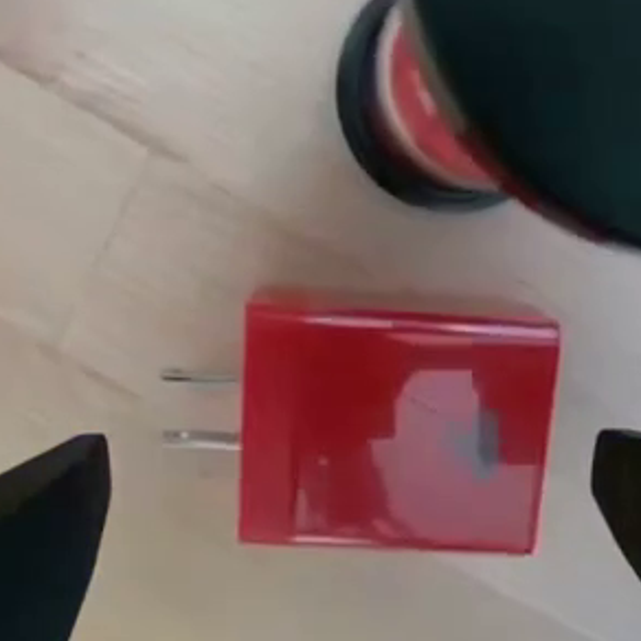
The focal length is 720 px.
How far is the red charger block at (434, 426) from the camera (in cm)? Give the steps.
Real size ≈ 5.5 cm
Endpoints: (242, 413), (549, 435)
Size in the image = √((549 − 242)² + (435 − 413)²) = 308 px
Depth = focal length × real size ÷ size in the image = 720 × 5.5 ÷ 308 = 12.9 cm
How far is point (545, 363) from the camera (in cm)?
12.5
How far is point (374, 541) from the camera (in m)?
0.132
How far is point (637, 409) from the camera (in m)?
0.151
